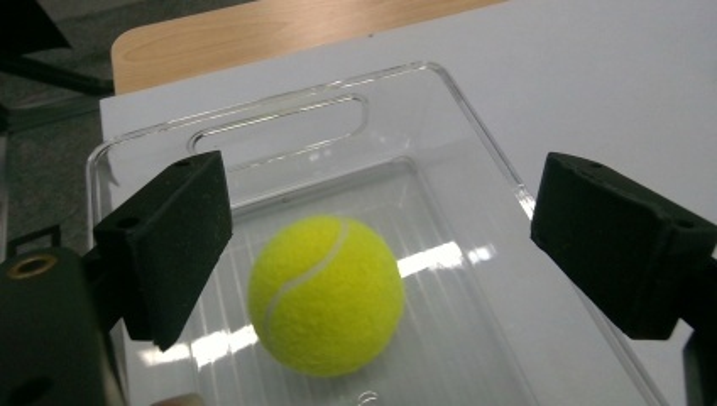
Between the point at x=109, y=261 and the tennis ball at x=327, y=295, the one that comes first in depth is the point at x=109, y=261.
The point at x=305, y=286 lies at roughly 13.6 cm from the camera.
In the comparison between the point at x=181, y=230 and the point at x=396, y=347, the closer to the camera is the point at x=181, y=230.
